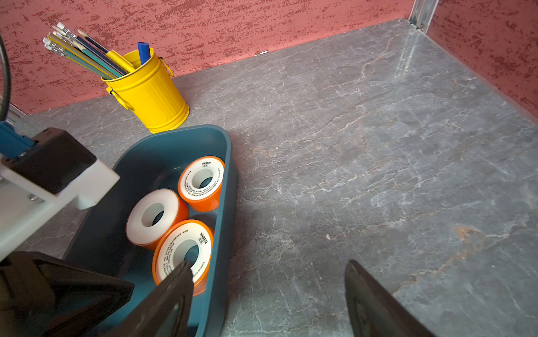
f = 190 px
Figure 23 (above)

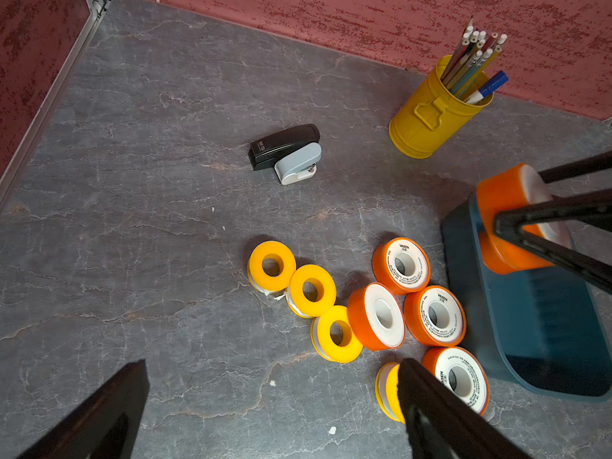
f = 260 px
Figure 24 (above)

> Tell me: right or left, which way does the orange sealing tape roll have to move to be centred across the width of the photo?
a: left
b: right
a: left
